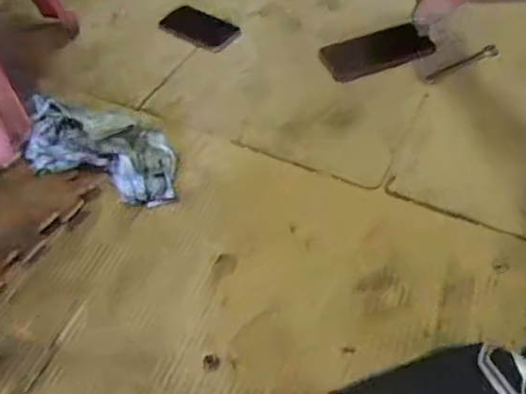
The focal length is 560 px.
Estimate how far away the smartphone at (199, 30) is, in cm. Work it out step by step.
Edges: (165, 15), (233, 41)
True size across the view ≈ 12.0 cm
Size in the image = √((233 − 165)² + (41 − 15)²) = 73 px
Depth = focal length × true size / size in the image = 560 × 12.0 / 73 = 92.1 cm
